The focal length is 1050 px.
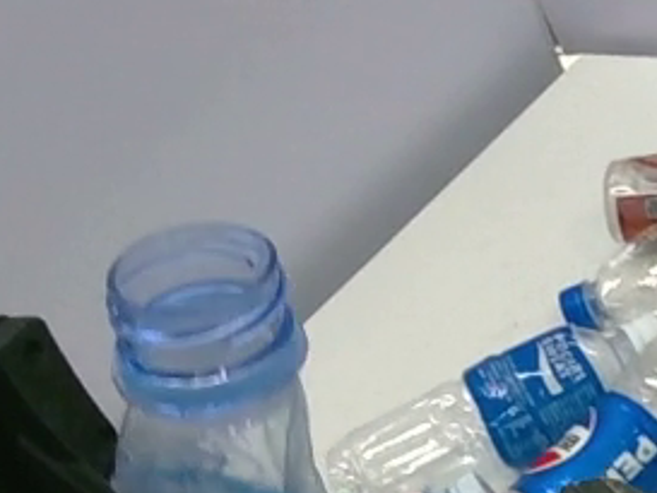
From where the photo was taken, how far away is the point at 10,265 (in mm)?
768

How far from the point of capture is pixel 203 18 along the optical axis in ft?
2.697

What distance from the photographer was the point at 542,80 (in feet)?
3.371

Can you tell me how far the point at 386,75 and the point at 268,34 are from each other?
0.123 m

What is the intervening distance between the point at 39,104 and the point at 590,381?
432mm

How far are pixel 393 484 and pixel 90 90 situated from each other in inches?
14.67

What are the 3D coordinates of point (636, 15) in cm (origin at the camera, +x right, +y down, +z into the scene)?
(25.9, -19.2, 91.8)

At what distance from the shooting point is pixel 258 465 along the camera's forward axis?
0.176 meters

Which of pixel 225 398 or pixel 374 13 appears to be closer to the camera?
pixel 225 398

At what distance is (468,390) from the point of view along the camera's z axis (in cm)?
61.3

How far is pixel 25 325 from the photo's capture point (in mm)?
285

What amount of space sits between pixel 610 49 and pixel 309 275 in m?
0.339

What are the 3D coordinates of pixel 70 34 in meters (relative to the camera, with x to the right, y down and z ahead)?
(-0.186, -0.150, 0.765)

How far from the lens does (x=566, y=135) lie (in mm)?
900

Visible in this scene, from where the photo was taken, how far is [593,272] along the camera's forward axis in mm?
739

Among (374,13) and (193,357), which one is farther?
(374,13)

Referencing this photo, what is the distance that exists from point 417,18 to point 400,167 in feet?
0.420

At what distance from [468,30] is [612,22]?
124 millimetres

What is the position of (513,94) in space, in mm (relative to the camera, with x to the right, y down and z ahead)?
(173, -140, 1011)

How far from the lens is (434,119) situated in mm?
965
